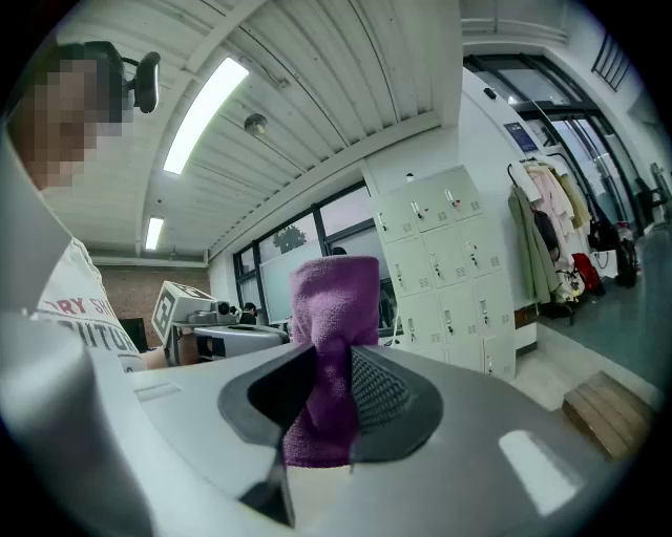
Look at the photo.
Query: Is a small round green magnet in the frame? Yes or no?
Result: no
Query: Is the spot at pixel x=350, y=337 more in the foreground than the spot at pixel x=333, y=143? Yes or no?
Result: yes
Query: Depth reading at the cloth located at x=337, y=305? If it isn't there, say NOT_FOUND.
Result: approximately 0.3 ft
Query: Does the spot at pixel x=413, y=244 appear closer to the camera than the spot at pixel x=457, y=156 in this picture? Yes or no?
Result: yes
